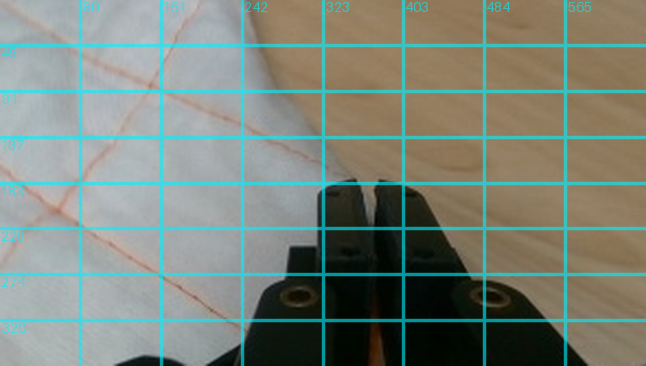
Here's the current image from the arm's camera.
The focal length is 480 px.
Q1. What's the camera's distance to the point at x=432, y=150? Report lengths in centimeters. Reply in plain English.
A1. Maybe 15 cm.

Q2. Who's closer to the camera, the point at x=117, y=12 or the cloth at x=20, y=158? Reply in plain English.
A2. The cloth at x=20, y=158 is nearer.

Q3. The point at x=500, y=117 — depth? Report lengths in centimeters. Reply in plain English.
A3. The point at x=500, y=117 sits about 16 cm away.

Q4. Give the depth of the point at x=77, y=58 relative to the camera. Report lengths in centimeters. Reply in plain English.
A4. Somewhere near 16 cm.

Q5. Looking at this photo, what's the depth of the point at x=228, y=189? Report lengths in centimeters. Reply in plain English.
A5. It's roughly 14 cm from the lens.

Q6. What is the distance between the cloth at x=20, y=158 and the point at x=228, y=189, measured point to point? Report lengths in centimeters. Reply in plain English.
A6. Approximately 6 cm.

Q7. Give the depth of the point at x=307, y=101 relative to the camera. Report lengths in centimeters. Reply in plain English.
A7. It's about 16 cm away.

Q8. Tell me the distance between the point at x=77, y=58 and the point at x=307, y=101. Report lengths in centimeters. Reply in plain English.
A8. approx 8 cm

